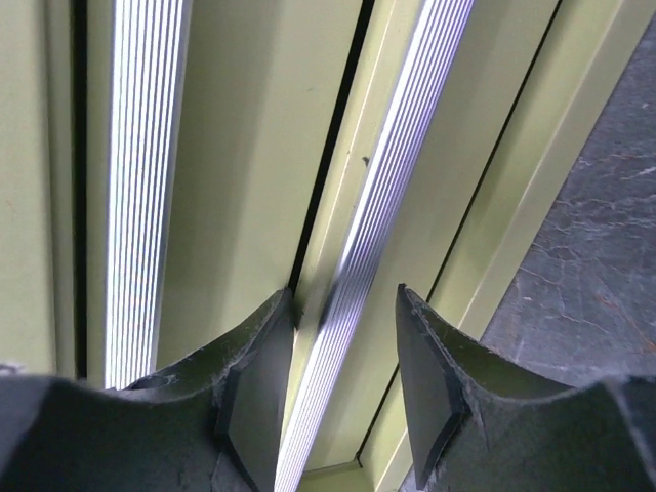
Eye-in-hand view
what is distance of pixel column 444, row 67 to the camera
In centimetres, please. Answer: Approximately 11.4 cm
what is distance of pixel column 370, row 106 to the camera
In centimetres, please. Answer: Approximately 11.9 cm
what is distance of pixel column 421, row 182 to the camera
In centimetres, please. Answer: Approximately 14.7 cm
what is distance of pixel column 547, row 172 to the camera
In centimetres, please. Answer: Approximately 14.0 cm
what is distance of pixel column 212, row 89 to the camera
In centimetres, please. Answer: Approximately 10.8 cm
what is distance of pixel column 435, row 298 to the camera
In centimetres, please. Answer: Approximately 18.0 cm
